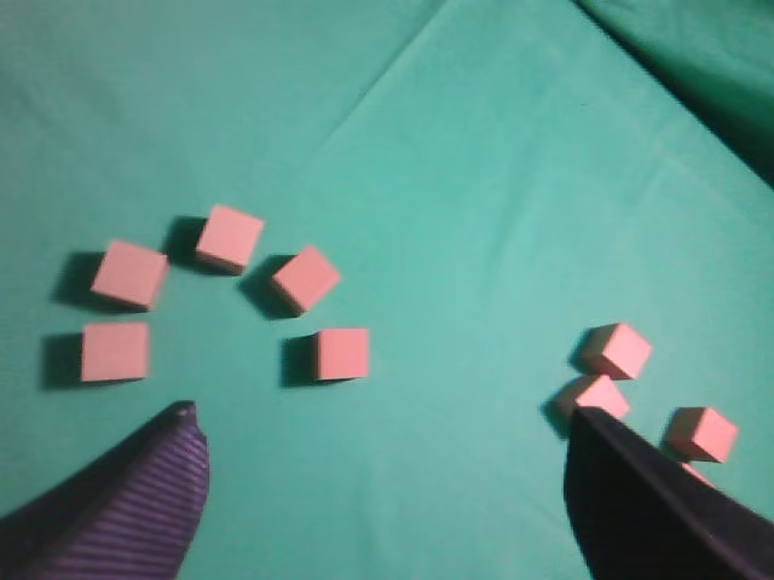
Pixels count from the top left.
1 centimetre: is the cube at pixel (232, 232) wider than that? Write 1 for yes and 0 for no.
1
